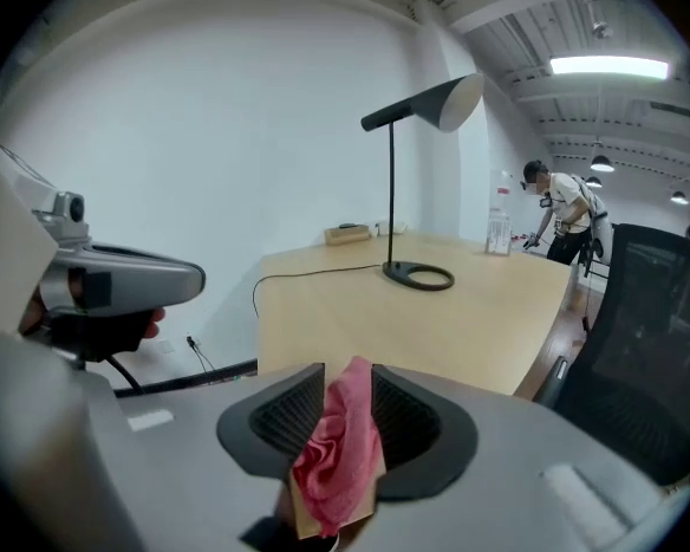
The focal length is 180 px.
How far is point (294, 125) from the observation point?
772mm

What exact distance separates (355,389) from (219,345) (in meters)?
1.144

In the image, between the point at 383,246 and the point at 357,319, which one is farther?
the point at 383,246

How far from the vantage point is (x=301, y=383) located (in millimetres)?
82

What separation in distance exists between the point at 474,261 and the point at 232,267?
1103 mm

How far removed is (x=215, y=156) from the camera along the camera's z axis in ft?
2.215

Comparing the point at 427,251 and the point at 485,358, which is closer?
the point at 485,358

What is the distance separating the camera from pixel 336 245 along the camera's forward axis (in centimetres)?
95.2

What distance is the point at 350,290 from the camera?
0.448m

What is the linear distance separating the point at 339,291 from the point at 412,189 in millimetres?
1125

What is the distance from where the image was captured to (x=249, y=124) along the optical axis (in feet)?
2.249

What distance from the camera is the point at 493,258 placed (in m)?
0.552

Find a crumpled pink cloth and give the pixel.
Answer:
(337, 452)

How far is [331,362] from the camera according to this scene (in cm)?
24.1

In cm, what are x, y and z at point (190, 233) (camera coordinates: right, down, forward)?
(-77.8, -21.4, 73.2)

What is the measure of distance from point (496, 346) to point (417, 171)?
1.336 meters

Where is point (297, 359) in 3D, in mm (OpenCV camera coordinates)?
(-72, 126, 250)

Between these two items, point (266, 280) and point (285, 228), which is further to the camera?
point (285, 228)
